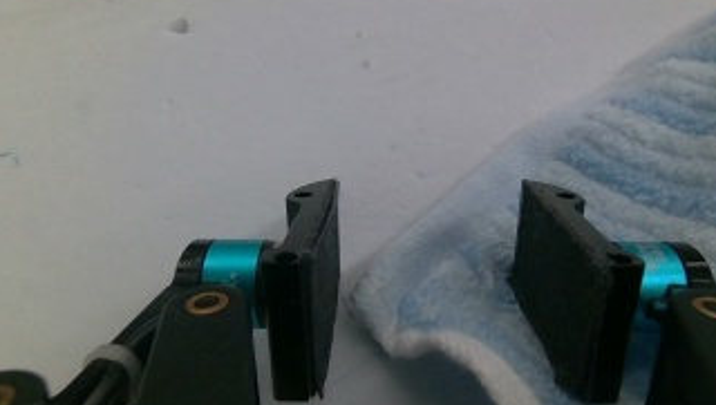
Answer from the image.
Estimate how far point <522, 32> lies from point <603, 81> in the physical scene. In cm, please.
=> about 3.0 centimetres
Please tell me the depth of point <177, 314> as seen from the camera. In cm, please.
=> about 6.8 centimetres
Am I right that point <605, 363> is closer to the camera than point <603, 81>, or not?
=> yep
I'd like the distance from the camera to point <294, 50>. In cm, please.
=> about 14.5 centimetres
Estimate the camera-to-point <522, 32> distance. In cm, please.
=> about 14.6 centimetres
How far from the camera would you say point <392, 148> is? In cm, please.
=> about 12.7 centimetres
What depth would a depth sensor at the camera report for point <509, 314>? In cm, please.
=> about 8.8 centimetres
